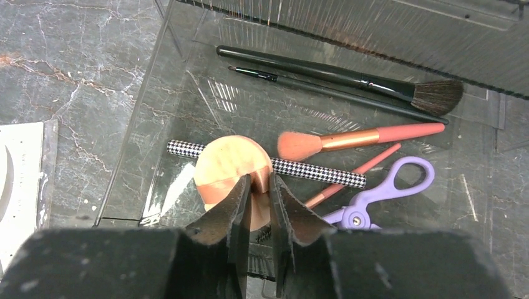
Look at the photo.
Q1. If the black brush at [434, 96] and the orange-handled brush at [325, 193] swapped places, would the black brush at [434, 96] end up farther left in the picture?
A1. yes

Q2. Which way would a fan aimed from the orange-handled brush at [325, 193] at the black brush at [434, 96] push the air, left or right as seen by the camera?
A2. right

